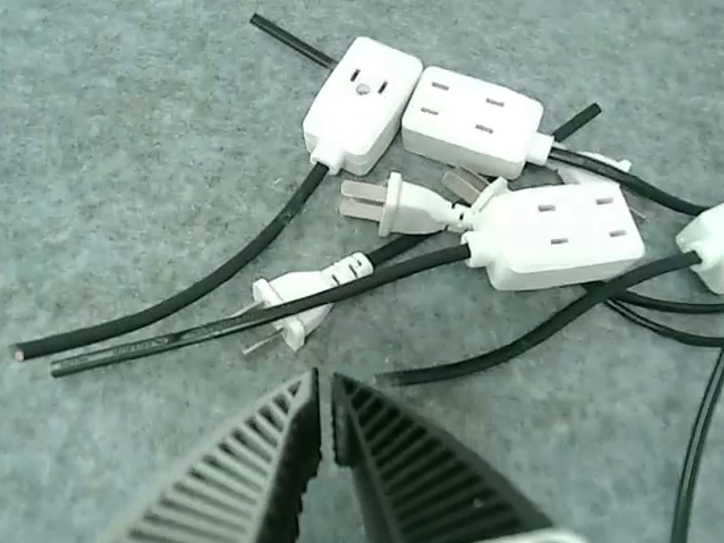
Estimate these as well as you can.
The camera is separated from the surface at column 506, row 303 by 212 mm.
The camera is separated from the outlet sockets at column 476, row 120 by 225 mm.
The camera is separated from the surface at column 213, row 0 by 279 mm.
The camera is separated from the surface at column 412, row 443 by 94 mm.
